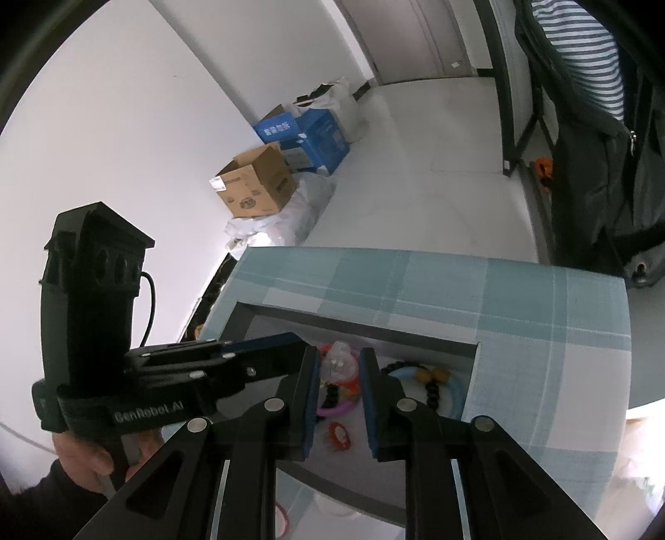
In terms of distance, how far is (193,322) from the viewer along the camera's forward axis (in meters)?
0.932

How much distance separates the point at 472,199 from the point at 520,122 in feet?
1.280

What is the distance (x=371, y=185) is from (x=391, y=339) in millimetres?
954

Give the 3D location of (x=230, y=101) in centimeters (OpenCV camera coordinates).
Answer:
(-49.1, -83.5, 84.3)

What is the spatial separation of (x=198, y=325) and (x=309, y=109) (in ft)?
3.642

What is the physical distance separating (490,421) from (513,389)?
0.102m

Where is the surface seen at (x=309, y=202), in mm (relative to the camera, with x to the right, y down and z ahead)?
(-115, -331, 948)

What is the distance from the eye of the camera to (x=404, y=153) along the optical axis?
1.016 m

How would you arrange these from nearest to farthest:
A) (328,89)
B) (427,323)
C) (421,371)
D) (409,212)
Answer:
1. (421,371)
2. (427,323)
3. (409,212)
4. (328,89)

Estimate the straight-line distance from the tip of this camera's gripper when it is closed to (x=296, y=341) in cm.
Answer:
2.9

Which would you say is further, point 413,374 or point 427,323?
point 427,323

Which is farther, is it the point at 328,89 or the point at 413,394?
the point at 328,89

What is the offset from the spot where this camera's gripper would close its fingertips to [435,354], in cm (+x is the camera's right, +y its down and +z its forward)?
(5.4, 0.2, 0.8)

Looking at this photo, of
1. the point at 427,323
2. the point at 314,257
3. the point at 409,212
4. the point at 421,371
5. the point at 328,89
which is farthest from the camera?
the point at 328,89

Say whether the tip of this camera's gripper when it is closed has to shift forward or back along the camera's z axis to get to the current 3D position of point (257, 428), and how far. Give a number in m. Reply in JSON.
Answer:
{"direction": "back", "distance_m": 0.065}

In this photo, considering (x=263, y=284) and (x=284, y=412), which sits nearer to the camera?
(x=284, y=412)

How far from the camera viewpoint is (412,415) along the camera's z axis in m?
0.070

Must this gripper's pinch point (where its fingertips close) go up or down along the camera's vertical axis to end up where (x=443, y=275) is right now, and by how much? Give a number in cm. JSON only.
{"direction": "up", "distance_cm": 4.7}

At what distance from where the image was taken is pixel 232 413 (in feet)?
0.601

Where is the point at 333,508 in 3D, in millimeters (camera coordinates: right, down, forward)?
(-4, 160, 135)

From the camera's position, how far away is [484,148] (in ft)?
2.737

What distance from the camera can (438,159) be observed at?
2.978ft

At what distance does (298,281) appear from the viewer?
26.8cm

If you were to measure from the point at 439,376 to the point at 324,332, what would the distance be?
0.280 feet

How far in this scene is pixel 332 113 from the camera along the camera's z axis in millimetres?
1050

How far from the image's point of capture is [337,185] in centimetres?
107.8

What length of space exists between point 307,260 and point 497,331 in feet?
0.659
